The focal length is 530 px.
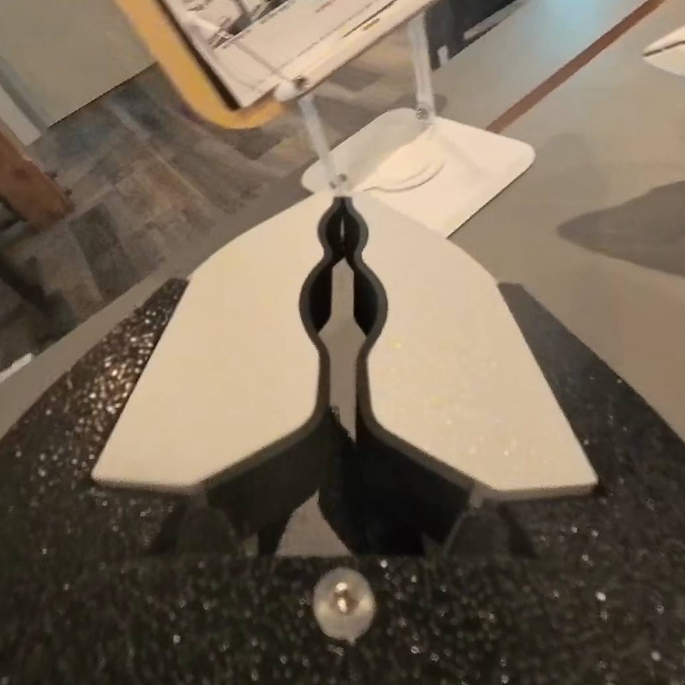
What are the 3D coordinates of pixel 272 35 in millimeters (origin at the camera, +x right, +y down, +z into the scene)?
(-54, -241, 372)

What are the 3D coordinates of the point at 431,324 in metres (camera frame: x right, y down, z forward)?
(0.015, -0.004, 0.088)

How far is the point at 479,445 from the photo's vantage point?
72mm

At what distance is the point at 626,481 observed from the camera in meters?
0.069

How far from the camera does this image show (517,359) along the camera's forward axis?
0.083 metres

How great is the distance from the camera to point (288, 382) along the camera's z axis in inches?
3.12

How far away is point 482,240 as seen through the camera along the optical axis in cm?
44.8

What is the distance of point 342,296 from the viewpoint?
1.539 ft

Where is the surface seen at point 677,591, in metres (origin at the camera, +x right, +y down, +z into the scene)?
(0.034, 0.024, 0.061)

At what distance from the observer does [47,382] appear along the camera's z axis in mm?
539

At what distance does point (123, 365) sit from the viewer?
81mm

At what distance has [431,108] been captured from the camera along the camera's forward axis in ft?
1.793
